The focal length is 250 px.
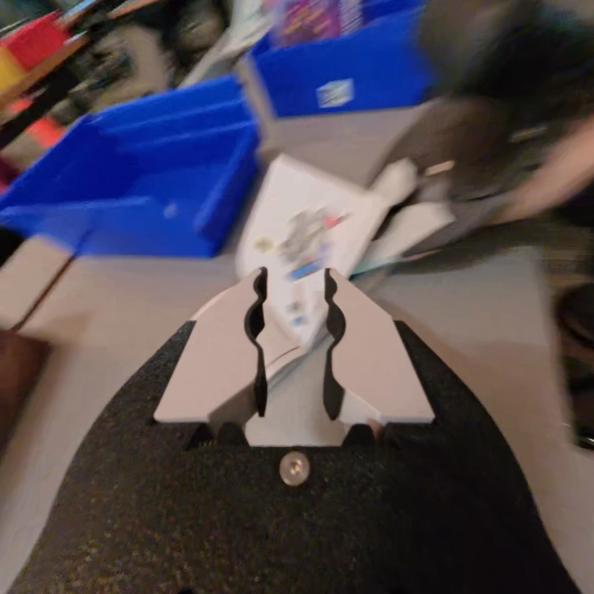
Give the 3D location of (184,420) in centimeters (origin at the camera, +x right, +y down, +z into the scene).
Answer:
(-2.8, 3.1, 6.2)

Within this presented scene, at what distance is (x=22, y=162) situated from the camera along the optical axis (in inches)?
117.11

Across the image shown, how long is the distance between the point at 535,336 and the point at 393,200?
14.2cm

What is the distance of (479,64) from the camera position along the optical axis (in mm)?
81

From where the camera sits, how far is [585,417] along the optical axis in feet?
0.524

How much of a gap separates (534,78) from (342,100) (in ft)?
1.329

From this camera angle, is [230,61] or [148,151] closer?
[148,151]

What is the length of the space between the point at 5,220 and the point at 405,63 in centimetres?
56.5

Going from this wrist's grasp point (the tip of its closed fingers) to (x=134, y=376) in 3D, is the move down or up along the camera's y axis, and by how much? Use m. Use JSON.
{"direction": "down", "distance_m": 0.038}

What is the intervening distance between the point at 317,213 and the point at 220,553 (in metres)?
0.227

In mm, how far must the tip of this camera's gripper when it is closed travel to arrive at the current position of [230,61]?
885

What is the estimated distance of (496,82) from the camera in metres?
0.090

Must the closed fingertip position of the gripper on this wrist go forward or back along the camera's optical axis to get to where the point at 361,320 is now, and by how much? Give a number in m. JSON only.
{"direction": "back", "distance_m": 0.057}

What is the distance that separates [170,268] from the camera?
322 millimetres

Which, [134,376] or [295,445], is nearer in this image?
[134,376]

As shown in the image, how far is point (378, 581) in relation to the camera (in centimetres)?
3.7

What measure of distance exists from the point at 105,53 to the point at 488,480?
645.3 cm

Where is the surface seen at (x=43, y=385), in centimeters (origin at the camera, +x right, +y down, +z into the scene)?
(-28.8, 10.0, 28.3)

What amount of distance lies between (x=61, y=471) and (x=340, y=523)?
312 mm

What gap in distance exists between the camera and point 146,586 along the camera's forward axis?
3.7cm

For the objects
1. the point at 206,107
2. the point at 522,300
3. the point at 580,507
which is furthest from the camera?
the point at 206,107

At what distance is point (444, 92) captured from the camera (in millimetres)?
90

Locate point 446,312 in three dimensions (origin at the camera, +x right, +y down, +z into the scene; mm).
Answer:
(122, 13, 203)

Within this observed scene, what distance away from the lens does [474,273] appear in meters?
0.213

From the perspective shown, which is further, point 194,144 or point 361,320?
point 194,144

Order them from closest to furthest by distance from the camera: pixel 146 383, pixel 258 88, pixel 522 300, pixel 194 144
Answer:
pixel 146 383
pixel 522 300
pixel 194 144
pixel 258 88

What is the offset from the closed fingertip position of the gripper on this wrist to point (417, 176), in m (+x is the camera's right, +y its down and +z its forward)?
(0.089, -0.074, 0.030)
